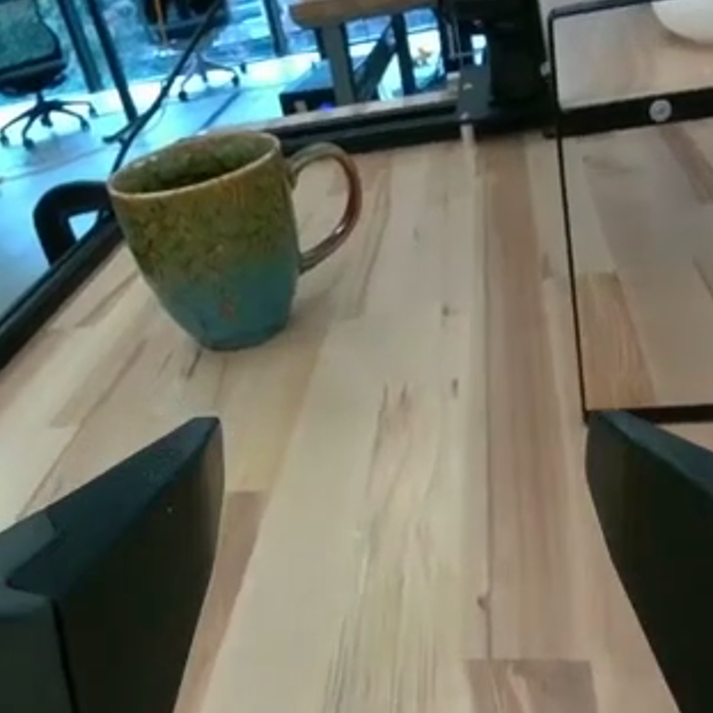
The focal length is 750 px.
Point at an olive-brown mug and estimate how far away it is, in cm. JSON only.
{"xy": [223, 237], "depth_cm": 41.2}
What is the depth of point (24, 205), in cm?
388.0
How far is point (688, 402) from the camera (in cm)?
34.4
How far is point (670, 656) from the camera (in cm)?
8.5
